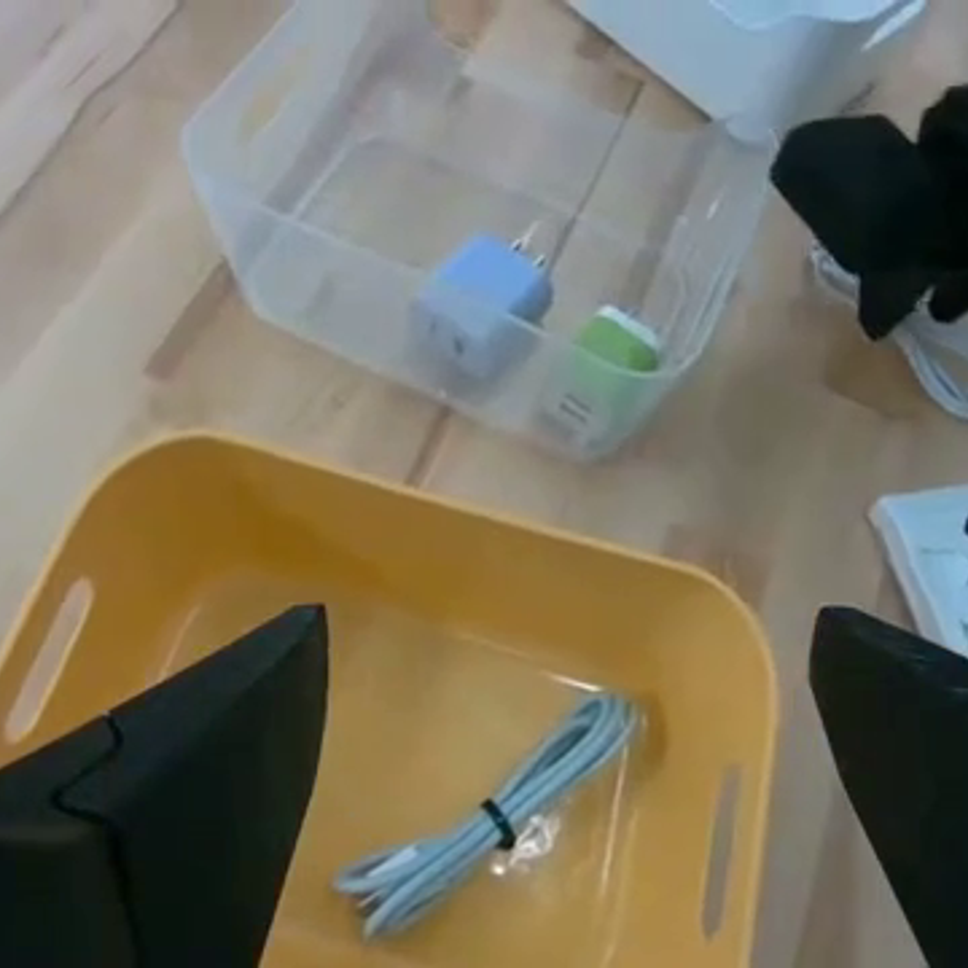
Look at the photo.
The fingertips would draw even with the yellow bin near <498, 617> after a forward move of 18.0 cm.
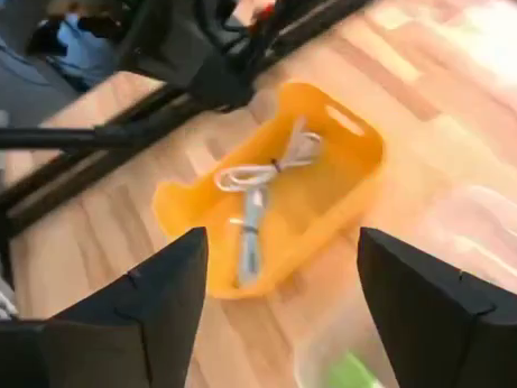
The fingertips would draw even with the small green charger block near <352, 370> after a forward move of 11.6 cm.
